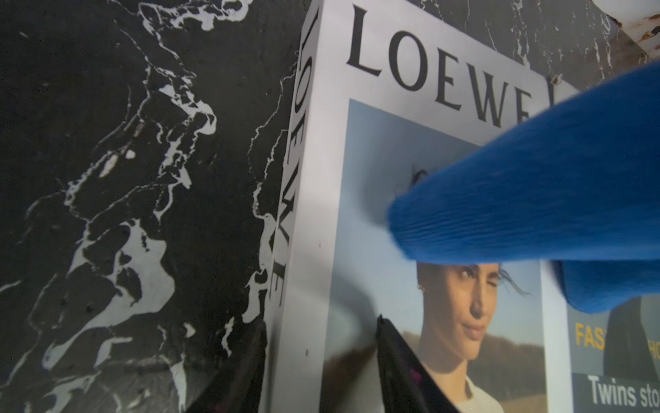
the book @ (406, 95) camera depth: 108 mm.
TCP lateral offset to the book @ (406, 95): Right: 39 mm.
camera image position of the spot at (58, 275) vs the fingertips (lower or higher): Higher.
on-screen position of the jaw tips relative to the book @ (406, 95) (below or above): Below.
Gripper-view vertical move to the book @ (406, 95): Up.
